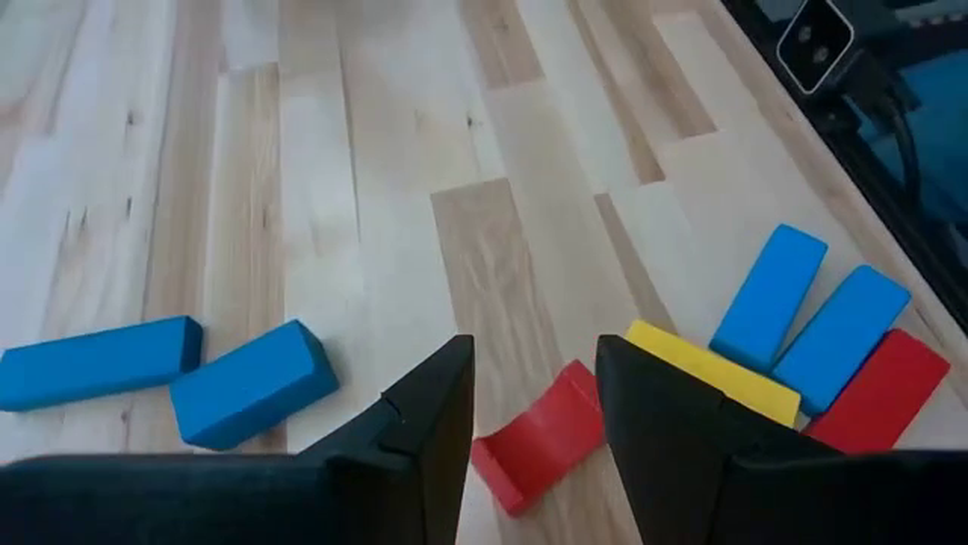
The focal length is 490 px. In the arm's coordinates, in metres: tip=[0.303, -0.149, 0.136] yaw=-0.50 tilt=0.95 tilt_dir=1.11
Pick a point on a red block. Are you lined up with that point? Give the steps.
Red block: pixel (540, 436)
Where the gripper would land if lowered vertically: (529, 473)
Gap right in the image ≈ 0.005 m
Gap up in the image ≈ 0.015 m
Image right, in the arm's axes = (cos(yaw), sin(yaw)) = (cos(-0.50), sin(-0.50)) = (0.878, -0.479)
Image up, in the arm's axes = (-sin(yaw), cos(yaw)) = (0.479, 0.878)
Move = gap right · image right + gap up · image up = 0.005 · (0.878, -0.479) + 0.015 · (0.479, 0.878) = (0.012, 0.011) m
New position = tip + move = (0.303, -0.149) + (0.012, 0.011) = (0.315, -0.138) m
Distance to move = √(0.012² + 0.011²) = 0.016 m
Lined up (within 0.02 m)? 0.016 < 0.02, so yes
